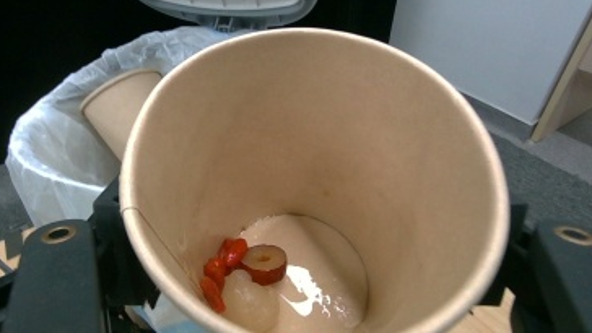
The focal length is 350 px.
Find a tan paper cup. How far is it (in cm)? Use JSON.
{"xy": [301, 124], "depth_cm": 12.6}
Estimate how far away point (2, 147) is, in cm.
123.0
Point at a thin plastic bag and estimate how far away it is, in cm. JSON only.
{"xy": [52, 190], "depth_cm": 19.6}
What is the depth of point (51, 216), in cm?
20.9
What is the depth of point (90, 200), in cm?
18.7
